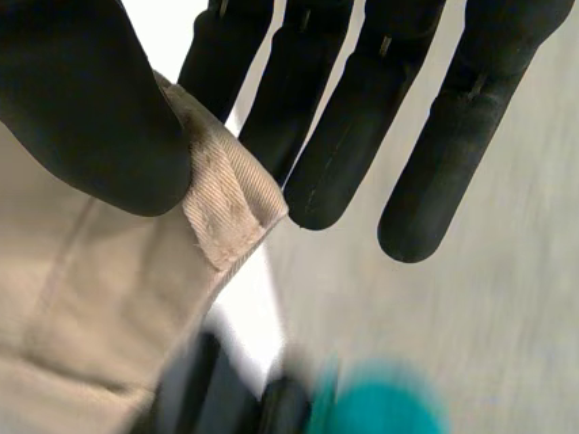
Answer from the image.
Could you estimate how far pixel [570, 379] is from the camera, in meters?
0.564
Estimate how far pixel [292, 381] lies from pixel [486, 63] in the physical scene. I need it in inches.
8.6
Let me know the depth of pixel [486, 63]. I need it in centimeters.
12.7
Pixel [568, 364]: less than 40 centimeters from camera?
no
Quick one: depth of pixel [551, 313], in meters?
0.564
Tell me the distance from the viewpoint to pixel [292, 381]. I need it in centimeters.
29.8
